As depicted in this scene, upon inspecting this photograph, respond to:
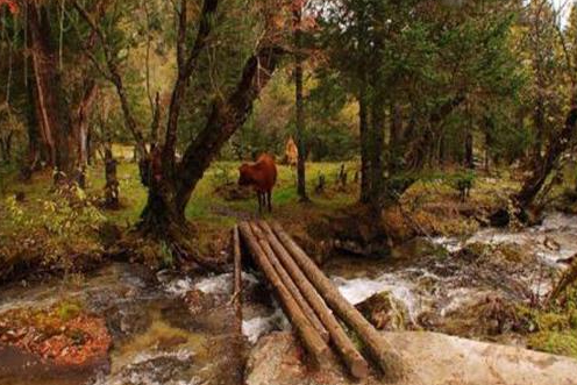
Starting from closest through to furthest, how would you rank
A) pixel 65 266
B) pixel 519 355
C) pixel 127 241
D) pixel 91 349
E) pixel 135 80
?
pixel 519 355, pixel 91 349, pixel 65 266, pixel 127 241, pixel 135 80

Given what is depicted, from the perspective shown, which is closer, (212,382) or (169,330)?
(212,382)

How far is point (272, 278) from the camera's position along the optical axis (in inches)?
300

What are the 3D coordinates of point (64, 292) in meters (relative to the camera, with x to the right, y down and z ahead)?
(-3.74, 1.67, 8.09)

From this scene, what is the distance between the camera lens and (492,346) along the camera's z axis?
5.47m

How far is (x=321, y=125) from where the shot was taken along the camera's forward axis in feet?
63.2

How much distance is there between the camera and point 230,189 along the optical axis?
48.0ft

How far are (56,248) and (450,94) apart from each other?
315 inches

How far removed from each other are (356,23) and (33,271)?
820cm

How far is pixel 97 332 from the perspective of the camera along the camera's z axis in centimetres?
663

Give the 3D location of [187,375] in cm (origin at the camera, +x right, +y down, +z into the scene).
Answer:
(-120, 218, 579)

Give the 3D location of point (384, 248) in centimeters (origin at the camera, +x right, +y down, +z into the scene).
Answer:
(229, 133, 1155)

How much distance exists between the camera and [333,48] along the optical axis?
11.2 metres

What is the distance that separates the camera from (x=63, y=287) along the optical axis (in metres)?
8.27

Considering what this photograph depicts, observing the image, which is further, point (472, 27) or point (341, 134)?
point (341, 134)

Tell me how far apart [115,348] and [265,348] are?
6.73 feet

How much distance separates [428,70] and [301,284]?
4998 mm

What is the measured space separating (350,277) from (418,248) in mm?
2596

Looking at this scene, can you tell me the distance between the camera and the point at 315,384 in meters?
5.17

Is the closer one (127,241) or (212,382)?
(212,382)

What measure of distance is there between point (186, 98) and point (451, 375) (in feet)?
40.1

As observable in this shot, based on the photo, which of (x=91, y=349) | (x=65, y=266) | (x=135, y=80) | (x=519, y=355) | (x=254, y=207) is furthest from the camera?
(x=135, y=80)

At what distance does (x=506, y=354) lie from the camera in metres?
5.25
